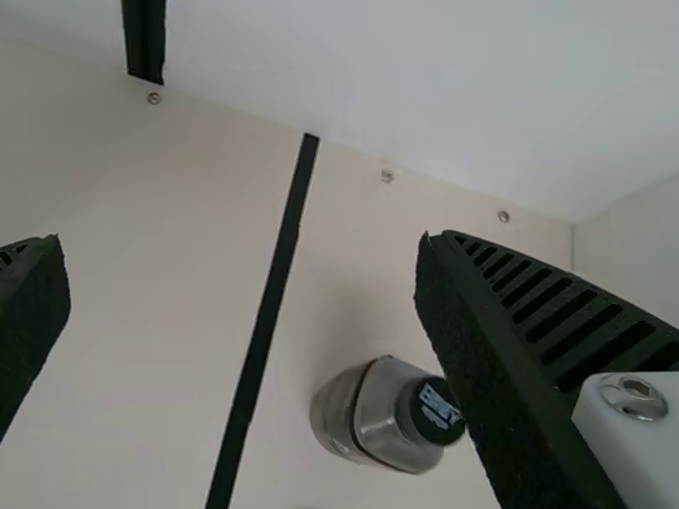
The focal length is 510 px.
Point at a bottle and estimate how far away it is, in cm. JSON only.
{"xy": [388, 416], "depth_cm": 31.1}
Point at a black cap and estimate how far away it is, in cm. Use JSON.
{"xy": [435, 410], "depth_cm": 29.3}
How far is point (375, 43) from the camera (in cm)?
41.9
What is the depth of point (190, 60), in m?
0.491
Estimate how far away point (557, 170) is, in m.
0.505
